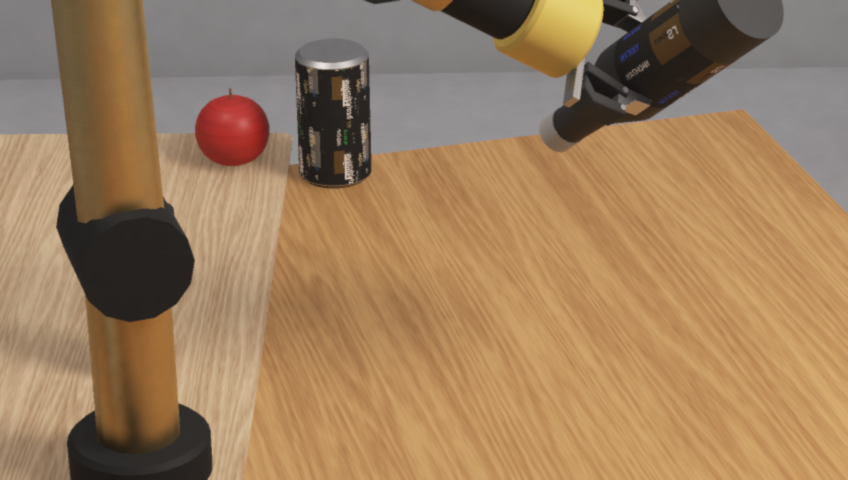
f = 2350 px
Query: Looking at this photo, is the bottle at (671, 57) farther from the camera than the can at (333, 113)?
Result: No.
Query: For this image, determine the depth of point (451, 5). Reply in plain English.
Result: It's about 1.61 metres away.
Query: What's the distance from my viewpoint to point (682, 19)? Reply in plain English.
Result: Maybe 1.61 metres.
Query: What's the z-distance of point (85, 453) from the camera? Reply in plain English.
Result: Maybe 1.65 metres.
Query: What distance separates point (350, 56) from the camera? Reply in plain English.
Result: 2.08 metres.
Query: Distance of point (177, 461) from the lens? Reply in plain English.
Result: Looks like 1.64 metres.
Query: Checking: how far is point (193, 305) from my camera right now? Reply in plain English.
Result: Maybe 1.92 metres.
